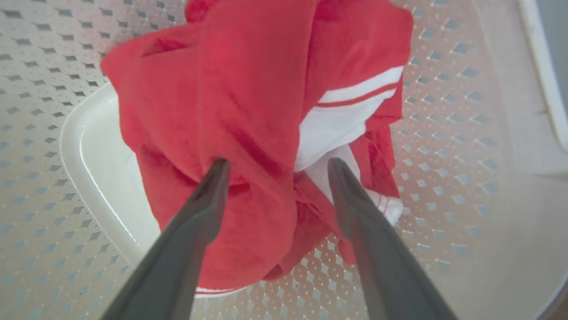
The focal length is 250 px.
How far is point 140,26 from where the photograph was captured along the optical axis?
15.8 centimetres

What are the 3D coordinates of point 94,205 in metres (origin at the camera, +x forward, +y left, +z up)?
(0.211, 0.160, -0.038)

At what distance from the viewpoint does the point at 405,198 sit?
0.204 metres

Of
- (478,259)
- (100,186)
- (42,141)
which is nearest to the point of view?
(478,259)

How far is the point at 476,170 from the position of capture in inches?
5.94

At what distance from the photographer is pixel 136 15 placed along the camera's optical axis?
0.483 feet

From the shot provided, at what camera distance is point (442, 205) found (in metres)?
0.174

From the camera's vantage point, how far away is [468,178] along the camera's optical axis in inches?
6.19

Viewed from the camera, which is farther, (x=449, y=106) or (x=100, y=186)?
(x=100, y=186)

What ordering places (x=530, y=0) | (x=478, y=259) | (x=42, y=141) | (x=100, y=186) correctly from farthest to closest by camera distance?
(x=100, y=186), (x=42, y=141), (x=478, y=259), (x=530, y=0)

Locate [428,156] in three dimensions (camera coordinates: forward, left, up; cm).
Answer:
(18.8, -10.8, 0.2)

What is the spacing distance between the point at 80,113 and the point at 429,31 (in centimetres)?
25.5

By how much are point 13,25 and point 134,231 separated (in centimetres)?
17.8

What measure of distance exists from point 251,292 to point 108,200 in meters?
0.148

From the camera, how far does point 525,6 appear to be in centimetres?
9.6

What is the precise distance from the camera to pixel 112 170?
0.723ft

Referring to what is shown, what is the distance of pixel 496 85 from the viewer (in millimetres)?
122

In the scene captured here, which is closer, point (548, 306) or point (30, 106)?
point (548, 306)

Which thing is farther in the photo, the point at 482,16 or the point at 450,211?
the point at 450,211

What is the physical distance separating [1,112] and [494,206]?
300 mm

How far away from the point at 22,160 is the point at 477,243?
294 mm

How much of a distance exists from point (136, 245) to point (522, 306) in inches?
10.77

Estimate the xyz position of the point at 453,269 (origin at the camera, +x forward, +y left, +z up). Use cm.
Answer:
(14.7, -9.9, -6.4)
